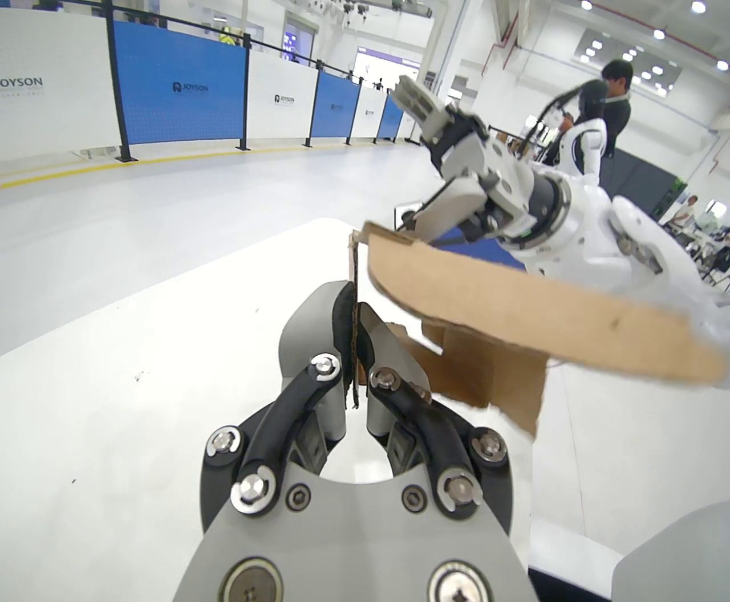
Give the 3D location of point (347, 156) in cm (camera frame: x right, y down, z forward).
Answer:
(-12.3, -245.0, 435.5)

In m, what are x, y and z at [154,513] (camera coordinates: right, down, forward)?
(-0.172, 0.176, 0.218)

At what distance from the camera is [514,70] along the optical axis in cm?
514.1

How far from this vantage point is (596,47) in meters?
4.41

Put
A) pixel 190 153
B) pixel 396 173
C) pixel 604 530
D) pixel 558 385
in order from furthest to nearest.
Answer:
pixel 396 173, pixel 190 153, pixel 558 385, pixel 604 530

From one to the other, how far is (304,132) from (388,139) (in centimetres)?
259.5

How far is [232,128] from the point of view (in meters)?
3.00

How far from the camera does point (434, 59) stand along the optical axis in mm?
4652

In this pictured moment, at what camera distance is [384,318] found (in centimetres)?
49.9

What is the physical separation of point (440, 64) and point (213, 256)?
5.63 m

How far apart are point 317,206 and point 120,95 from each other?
1849 millimetres

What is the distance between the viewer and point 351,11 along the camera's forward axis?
4.88 metres

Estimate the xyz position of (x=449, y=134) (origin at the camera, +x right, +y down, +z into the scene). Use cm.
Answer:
(7.2, -13.3, 20.5)

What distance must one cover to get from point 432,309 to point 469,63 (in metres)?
7.75

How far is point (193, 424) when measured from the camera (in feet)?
0.92

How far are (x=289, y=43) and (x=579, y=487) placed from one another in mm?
6937

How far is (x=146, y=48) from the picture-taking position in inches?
80.26

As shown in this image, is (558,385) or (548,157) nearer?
(558,385)

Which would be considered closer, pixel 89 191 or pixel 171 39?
pixel 89 191

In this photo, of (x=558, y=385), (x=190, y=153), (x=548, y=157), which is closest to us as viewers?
(x=558, y=385)

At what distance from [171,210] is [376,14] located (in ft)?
19.52

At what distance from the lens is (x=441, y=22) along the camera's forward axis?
4301mm

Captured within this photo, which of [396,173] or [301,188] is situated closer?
[301,188]
